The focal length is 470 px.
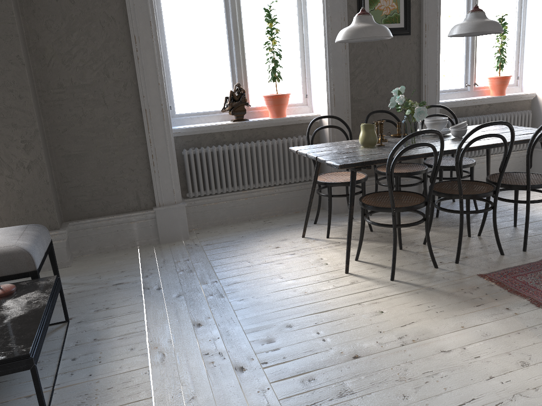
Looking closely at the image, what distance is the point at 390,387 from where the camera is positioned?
75.4 inches

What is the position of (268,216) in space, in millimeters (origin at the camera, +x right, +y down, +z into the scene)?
(-216, 126, 4368)

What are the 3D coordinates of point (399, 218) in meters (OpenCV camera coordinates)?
(0.75, 0.11, 3.25)

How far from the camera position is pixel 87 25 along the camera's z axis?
3.37 meters

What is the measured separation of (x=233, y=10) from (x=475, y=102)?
2588 mm

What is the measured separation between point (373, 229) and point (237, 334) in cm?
179

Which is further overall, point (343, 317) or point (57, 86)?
point (57, 86)

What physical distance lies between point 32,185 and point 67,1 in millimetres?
1324

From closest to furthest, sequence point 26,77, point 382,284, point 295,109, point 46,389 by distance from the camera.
point 46,389 → point 382,284 → point 26,77 → point 295,109

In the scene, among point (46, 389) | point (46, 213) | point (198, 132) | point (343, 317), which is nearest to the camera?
point (46, 389)

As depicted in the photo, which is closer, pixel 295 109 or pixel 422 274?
pixel 422 274

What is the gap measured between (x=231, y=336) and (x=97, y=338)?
72cm

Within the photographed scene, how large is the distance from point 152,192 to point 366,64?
2.15 metres

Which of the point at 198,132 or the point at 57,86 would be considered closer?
the point at 57,86

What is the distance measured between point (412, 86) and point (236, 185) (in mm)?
1873

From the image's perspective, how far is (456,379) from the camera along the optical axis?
6.37ft

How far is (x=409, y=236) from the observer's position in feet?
11.9

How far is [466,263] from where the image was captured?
3.07 meters

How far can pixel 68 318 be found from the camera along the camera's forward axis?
264 cm

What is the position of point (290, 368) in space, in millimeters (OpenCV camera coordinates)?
(-2, 739, 2088)

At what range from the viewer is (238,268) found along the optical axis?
3.24m

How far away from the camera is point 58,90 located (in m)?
3.40

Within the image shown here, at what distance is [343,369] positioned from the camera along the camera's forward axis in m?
2.05
